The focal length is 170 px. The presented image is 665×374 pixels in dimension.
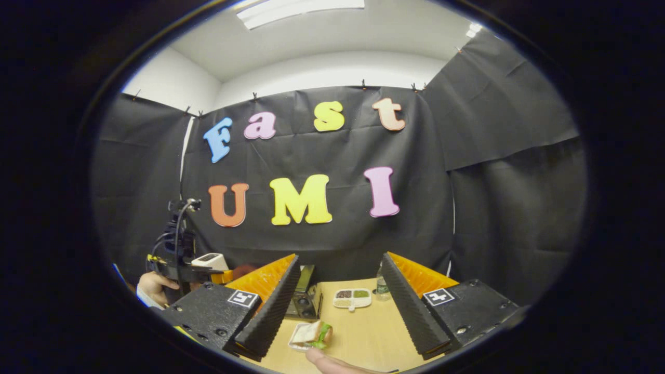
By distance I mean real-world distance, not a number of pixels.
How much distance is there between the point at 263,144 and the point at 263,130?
0.380 feet

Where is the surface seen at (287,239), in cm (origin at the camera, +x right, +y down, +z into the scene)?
(-27.3, 32.5, 92.2)

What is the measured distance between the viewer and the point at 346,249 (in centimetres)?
89.4

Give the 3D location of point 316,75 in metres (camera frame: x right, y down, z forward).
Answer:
(-0.162, -1.200, 1.194)

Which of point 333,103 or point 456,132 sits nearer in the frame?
point 456,132

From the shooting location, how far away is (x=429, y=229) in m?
0.887

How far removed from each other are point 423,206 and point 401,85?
1145mm

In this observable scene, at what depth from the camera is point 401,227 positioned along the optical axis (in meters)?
0.905

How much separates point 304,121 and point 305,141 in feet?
0.544

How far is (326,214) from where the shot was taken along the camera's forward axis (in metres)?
0.932

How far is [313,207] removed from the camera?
940 mm

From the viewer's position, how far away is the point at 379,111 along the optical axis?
3.239 feet

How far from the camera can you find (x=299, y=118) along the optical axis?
0.991 m

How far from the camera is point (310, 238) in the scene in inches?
36.00

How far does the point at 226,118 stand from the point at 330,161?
87.3 cm
